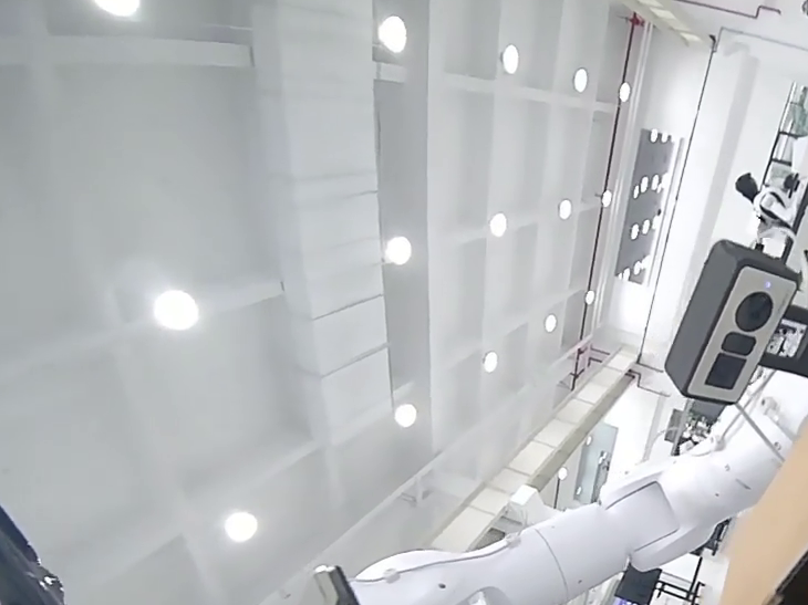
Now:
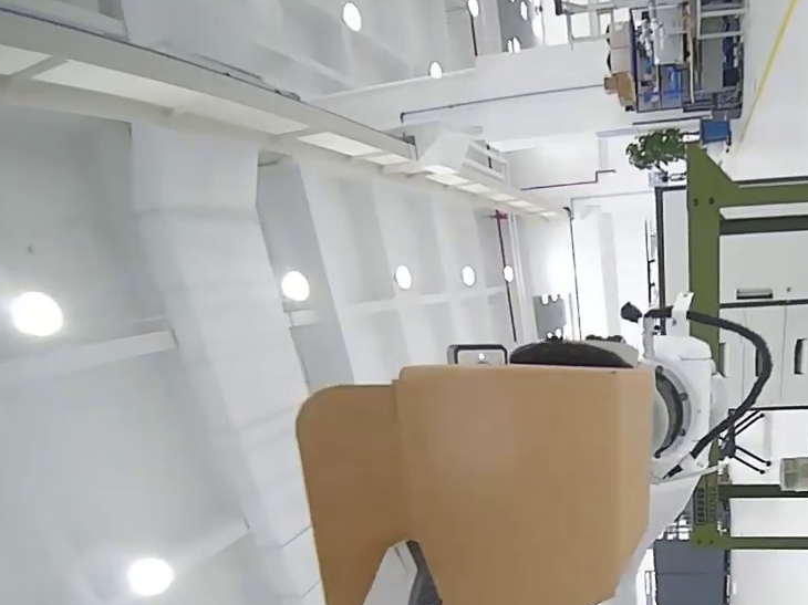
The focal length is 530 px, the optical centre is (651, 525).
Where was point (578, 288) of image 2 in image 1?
[693, 135]
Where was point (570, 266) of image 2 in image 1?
[694, 106]
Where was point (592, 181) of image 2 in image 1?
[751, 16]
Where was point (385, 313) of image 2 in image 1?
[479, 95]
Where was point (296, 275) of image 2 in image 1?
[396, 21]
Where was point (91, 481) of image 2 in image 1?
[134, 192]
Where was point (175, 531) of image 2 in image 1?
[209, 270]
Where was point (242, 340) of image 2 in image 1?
[322, 79]
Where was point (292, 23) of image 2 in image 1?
out of view
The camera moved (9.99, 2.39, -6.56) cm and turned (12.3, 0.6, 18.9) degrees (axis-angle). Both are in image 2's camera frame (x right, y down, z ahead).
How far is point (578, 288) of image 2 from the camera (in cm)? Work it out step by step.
Match in image 1: (693, 135)
Lens distortion: too large to triangulate
Estimated depth ≈ 554.4 cm
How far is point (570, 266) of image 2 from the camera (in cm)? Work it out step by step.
Match in image 1: (694, 106)
Lens distortion: too large to triangulate
Estimated depth ≈ 564.2 cm
